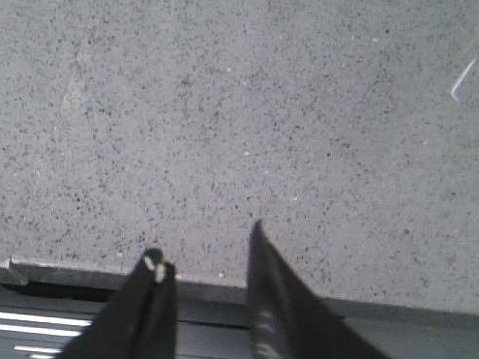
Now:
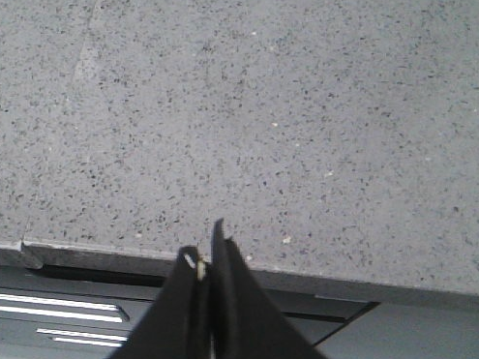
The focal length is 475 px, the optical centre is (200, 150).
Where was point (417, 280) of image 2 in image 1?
[371, 295]
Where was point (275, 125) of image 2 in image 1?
[246, 154]
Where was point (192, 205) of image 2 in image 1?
[169, 227]
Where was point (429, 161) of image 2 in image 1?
[383, 188]
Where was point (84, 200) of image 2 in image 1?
[69, 222]
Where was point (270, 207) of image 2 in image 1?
[241, 229]
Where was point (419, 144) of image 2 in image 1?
[375, 173]
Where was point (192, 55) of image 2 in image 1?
[172, 88]
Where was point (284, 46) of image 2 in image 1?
[255, 82]
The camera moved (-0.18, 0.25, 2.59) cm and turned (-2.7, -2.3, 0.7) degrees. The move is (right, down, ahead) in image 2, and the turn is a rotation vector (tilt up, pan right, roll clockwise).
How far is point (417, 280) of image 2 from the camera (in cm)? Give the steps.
Match in image 1: (371, 295)
Lens distortion: small
With the camera's turn undone = (371, 295) rotated by (2.7, 2.3, -0.7) degrees = (392, 271)
Parallax in x = 392 - 417 = -25 px
Pixels from centre = 392 - 200 = 192 px
Depth = (focal length * move right - pixels from centre * move ahead) / parallax = (475 * (-0.18) - 192 * 2.59) / (-25) = (-85.5 - 497.28) / (-25) = -582.78 / (-25) = 23.3 cm
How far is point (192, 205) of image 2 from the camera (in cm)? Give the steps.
Match in image 1: (169, 227)
Lens distortion: small
With the camera's turn undone = (169, 227) rotated by (2.7, 2.3, -0.7) degrees = (189, 204)
Parallax in x = 189 - 192 = -3 px, too small to triangulate
Depth by eye: about 26.2 cm
